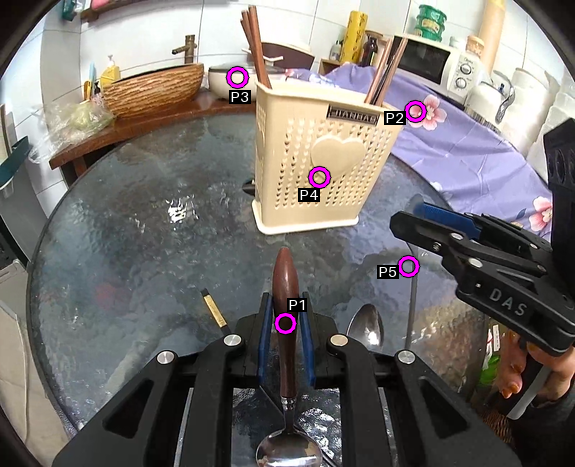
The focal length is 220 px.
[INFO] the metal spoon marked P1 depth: 12 centimetres
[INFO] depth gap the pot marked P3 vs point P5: 29 centimetres
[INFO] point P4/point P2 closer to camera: point P4
